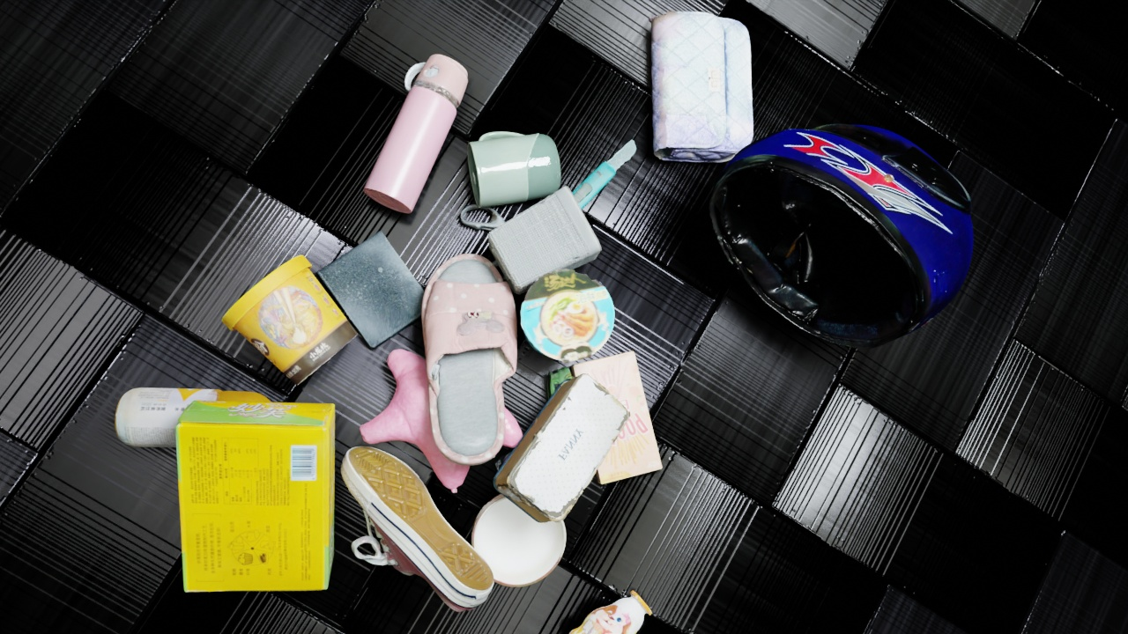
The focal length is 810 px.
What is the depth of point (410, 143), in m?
0.99
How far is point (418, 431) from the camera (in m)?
0.94
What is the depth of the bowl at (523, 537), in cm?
98.2
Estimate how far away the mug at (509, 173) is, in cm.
103.5
